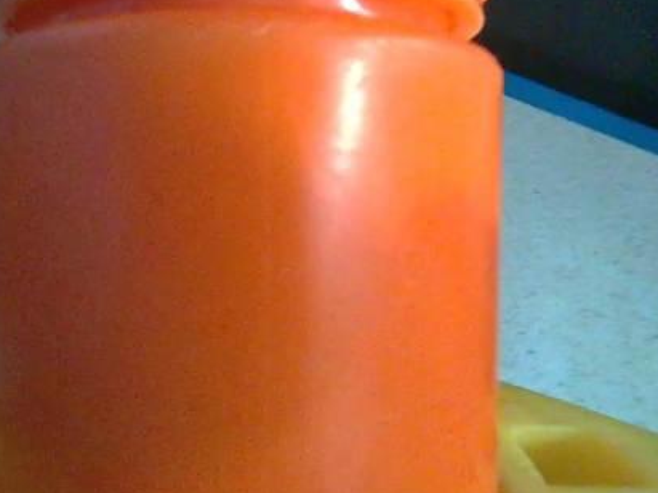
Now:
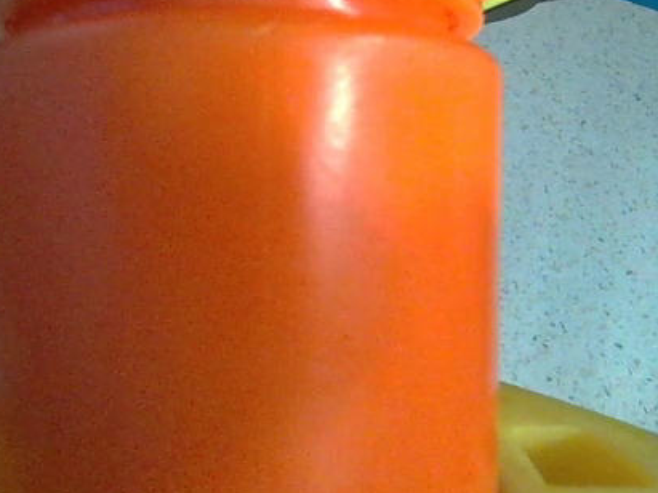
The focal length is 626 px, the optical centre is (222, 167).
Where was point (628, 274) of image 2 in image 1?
[530, 352]
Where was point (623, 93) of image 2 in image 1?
[524, 187]
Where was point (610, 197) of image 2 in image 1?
[514, 282]
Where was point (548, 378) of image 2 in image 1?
hidden
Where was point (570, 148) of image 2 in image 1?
hidden
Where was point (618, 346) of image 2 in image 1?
hidden
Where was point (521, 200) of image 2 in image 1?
hidden
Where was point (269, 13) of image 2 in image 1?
moved
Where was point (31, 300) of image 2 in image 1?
on the gripper
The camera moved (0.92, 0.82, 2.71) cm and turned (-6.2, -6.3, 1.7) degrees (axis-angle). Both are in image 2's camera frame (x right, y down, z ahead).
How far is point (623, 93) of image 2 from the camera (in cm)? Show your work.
Same point in image 1: (524, 187)
Lens distortion: small
With the camera's turn undone = (524, 187) rotated by (6.2, 6.3, -1.7) degrees = (615, 108)
Shift in y = 108 − 93 = 15 px
Pixels from centre = 108 − 167 = -59 px
Depth = (focal length × move down − pixels from centre × move ahead) / shift = (626 × 0.82 − (-59) × 2.71) / 15 = (513.32 − (-159.89)) / 15 = 673.21 / 15 = 44.9 cm
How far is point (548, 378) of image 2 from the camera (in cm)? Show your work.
Same point in image 1: hidden, so can't triangulate
Depth by eye ≈ 30.3 cm
